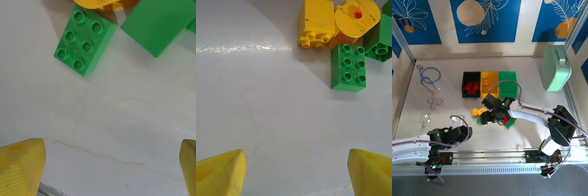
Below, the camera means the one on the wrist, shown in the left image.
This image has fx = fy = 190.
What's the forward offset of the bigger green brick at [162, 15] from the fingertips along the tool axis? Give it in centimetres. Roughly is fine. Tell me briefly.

The bigger green brick at [162, 15] is 5 cm ahead.

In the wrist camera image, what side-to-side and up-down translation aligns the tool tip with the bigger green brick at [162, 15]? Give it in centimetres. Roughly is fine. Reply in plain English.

3 cm to the right and 6 cm up in the gripper's own frame.

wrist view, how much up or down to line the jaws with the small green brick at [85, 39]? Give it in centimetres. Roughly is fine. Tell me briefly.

Offset is 4 cm up.

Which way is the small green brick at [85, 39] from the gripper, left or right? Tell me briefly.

The answer is left.

